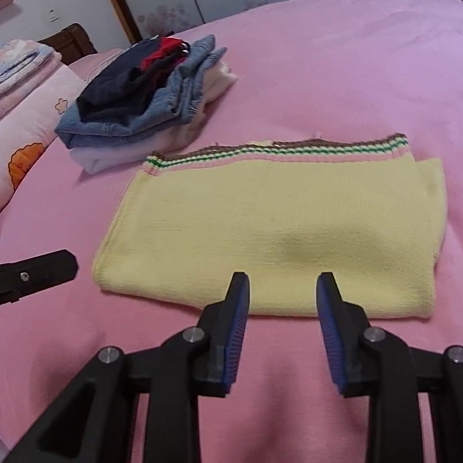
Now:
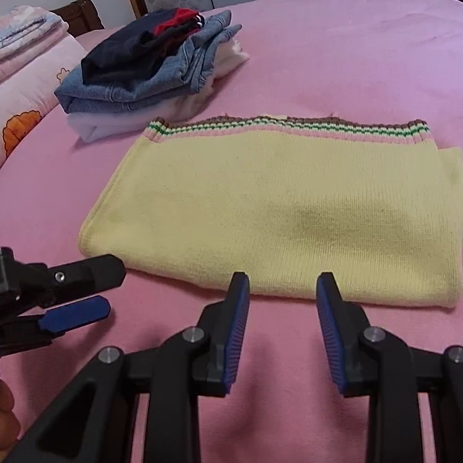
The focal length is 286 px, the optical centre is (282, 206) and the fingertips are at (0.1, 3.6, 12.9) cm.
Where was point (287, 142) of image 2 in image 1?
[273, 169]
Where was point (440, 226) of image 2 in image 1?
[412, 242]
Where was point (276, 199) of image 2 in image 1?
[263, 226]
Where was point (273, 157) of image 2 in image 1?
[260, 184]
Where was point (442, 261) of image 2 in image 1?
[414, 275]
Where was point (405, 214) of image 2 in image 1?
[379, 233]
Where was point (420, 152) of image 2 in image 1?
[397, 167]
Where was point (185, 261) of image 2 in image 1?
[187, 289]
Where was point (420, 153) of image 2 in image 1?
[398, 168]
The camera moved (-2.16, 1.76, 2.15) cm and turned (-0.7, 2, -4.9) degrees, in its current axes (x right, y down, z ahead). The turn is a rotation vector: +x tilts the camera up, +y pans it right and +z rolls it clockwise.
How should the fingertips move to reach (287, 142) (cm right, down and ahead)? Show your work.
Match in image 1: (273, 169)
Lens distortion: small
Without the rotation = (273, 169) rotated by (0.7, -2, 4.9) degrees = (266, 164)
Parallax in y = 164 − 142 = 22 px
Pixels from centre = 164 − 206 = -42 px
Depth = (focal length × move down − pixels from centre × move ahead) ÷ parallax = (286 × 1.76 − (-42) × 2.15) ÷ 22 = (503.36 − (-90.3)) ÷ 22 = 593.66 ÷ 22 = 27.0 cm
Right of the camera = (x − centre x) × depth ÷ focal length = (287 − 282) × 27.0 ÷ 286 = 0.5 cm
Down from the camera = (y − centre y) × depth ÷ focal length = (142 − 206) × 27.0 ÷ 286 = -6.0 cm
Offset = (right, down, depth) − fingertips = (0.5, -6.0, 27.0) − (0.1, 3.6, 12.9) = (0.4, -9.6, 14.1) cm
Between the fingers? no
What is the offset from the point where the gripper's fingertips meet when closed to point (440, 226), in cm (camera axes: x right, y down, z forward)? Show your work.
Match in image 1: (412, 242)
Lens distortion: too large to triangulate
Depth by eye ≈ 18.2 cm
Right of the camera ≈ 11.3 cm
Down from the camera ≈ 1.4 cm
Offset = (right, down, depth) − fingertips = (11.3, 1.4, 18.2) − (0.1, 3.6, 12.9) = (11.2, -2.2, 5.3) cm
Between the fingers? no
